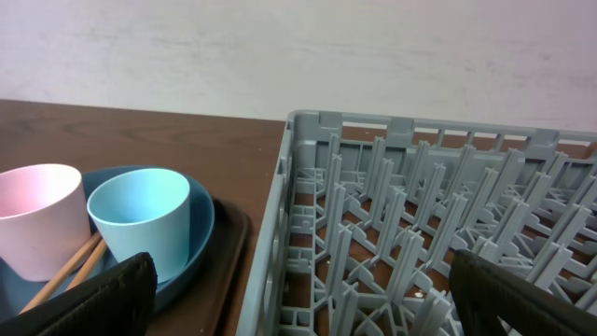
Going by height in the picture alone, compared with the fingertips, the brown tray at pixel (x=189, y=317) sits lower.
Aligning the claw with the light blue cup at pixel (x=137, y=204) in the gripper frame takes 14.7 cm left and 7.6 cm down.
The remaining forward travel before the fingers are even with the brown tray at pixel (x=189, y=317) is 10.0 cm.
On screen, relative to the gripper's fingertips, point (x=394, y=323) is lower.
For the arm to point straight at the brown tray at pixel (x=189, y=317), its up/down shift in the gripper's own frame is 14.3 cm down.
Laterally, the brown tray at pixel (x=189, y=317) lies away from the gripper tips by 8.7 cm left.
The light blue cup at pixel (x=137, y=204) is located 23.5 cm from the end effector's fingertips.
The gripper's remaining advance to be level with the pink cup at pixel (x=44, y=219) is 11.7 cm.
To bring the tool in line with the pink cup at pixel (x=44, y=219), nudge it left.
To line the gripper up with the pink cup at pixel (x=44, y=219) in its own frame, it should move 19.1 cm left and 6.0 cm down.
